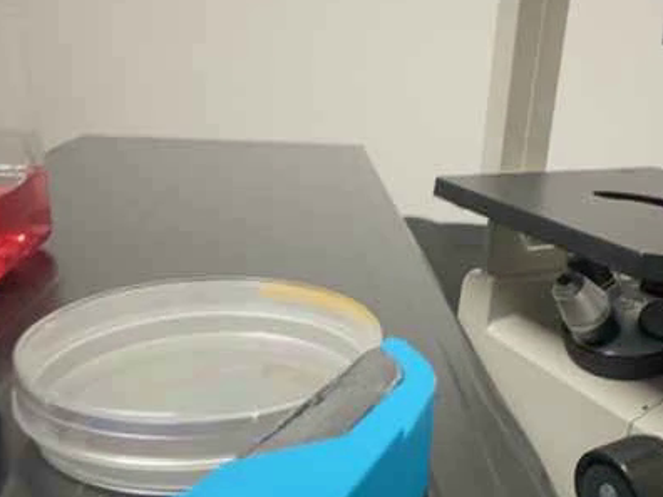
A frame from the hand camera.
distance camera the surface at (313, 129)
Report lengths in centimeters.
106.9

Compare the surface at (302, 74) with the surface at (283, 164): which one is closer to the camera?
surface at (283, 164)

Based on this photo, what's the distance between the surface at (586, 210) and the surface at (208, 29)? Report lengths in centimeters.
78.5

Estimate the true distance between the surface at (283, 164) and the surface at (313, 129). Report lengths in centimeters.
51.6

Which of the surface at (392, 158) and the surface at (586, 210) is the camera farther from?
surface at (392, 158)

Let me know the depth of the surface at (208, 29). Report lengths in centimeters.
102.6

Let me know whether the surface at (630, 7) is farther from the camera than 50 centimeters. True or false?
true

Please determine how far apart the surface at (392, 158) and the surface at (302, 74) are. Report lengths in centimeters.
17.4

